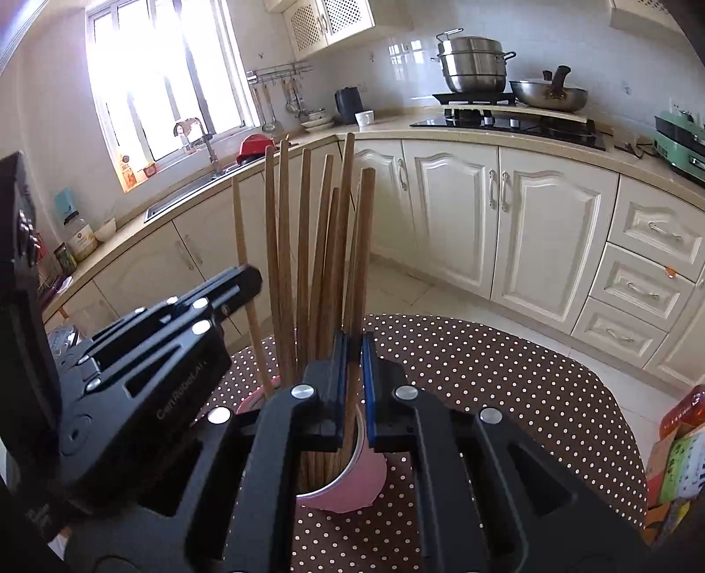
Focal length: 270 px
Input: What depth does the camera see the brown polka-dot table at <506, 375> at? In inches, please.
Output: 8.8 inches.
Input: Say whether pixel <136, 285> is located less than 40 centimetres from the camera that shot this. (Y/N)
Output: N.
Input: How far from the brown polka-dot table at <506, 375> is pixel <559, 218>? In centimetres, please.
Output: 72.5 centimetres.
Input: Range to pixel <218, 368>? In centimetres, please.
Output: 8.4 centimetres.
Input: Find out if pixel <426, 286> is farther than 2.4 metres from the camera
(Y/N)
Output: N.
